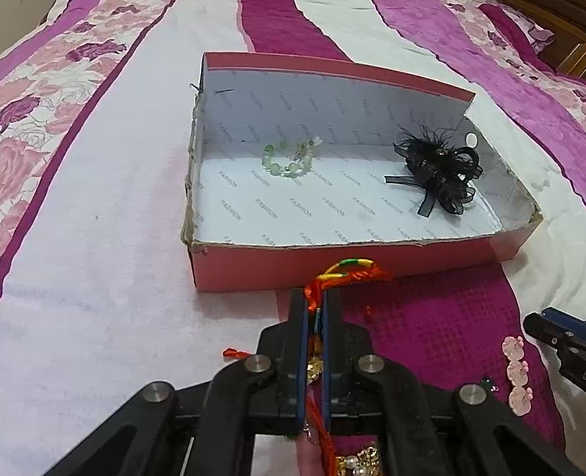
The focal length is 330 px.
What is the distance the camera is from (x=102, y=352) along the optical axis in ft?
0.49

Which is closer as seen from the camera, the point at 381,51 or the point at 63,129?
the point at 63,129

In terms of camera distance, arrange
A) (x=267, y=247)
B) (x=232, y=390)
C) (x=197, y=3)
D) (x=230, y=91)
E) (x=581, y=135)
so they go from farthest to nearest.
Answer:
(x=197, y=3)
(x=581, y=135)
(x=230, y=91)
(x=267, y=247)
(x=232, y=390)

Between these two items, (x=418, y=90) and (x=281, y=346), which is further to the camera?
(x=418, y=90)

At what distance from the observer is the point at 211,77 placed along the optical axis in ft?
0.78

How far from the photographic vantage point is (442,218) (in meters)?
0.26

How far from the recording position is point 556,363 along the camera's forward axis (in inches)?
6.94

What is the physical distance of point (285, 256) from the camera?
0.17m

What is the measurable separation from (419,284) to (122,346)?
0.19 meters

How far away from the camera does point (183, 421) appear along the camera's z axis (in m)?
0.06

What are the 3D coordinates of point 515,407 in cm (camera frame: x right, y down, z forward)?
(13.9, 11.2, 15.2)

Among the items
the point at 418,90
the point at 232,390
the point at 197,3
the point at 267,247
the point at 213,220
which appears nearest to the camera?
the point at 232,390

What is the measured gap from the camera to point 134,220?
21.2cm

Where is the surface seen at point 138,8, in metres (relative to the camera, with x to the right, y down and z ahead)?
(-0.423, -0.594, 0.631)

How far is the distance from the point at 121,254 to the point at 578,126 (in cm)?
97.1

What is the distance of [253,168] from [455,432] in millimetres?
246

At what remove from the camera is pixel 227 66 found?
23.2 cm

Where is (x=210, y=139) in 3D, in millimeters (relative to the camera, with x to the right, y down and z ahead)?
(-77, -90, 286)

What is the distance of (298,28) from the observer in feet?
2.00

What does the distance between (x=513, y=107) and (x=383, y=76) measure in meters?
0.46

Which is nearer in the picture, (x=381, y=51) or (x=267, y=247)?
(x=267, y=247)

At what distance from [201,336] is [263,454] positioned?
0.07 meters

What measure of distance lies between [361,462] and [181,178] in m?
0.23
